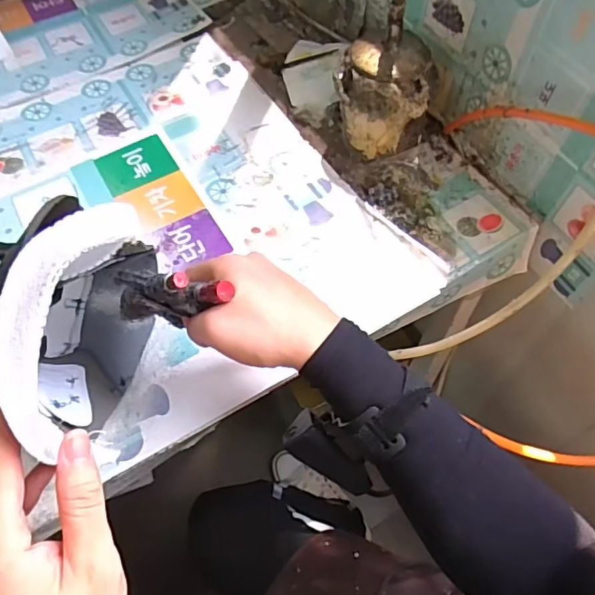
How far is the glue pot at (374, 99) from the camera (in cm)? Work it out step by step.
Edges: (373, 32), (373, 159)
Real size: about 14.6 cm
Apparent size = 159 - 32 = 127 px
Focal length: about 510 px
Depth = focal length * real size / apparent size = 510 * 14.6 / 127 = 58.6 cm
